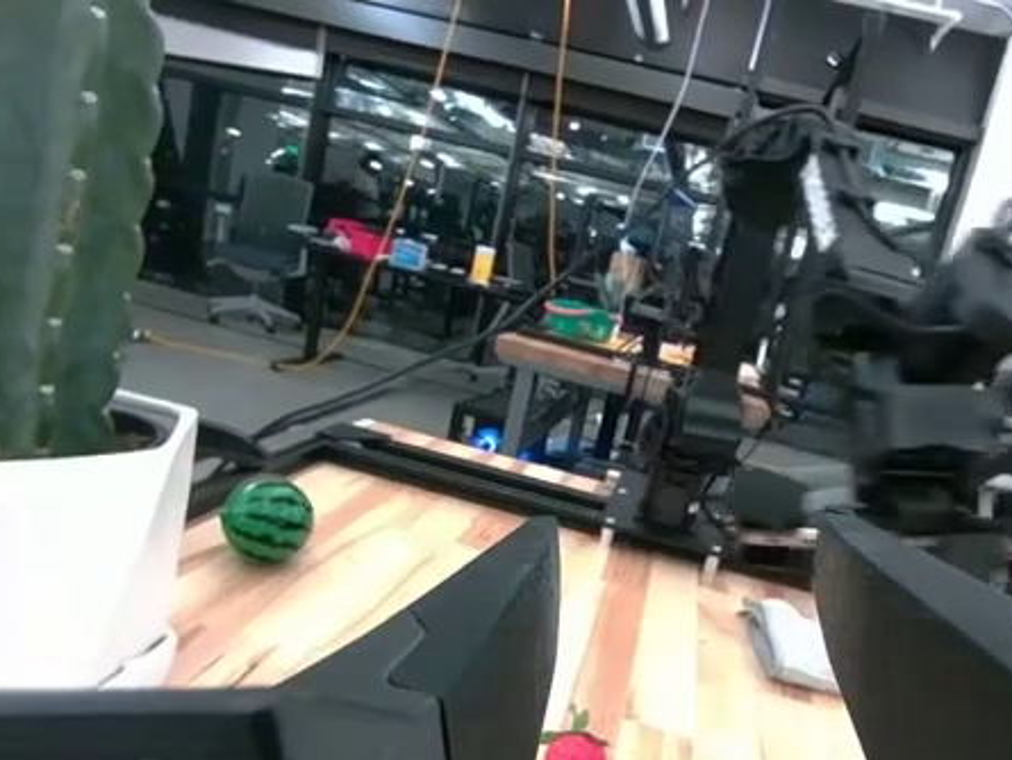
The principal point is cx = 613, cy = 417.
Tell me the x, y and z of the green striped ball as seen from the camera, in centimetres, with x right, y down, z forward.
(-24.6, 7.0, 51.8)
